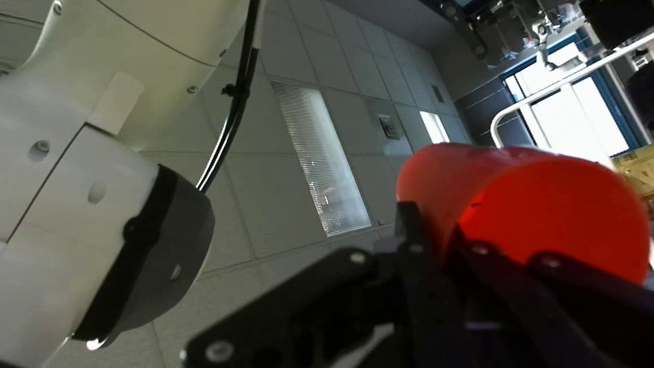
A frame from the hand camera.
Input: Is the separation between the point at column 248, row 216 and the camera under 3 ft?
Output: nope
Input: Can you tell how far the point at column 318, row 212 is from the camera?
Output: about 9 ft
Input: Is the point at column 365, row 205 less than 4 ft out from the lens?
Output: nope
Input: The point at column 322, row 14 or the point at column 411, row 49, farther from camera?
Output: the point at column 411, row 49
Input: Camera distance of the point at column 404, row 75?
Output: about 15 ft
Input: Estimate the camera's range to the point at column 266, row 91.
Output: about 9 ft
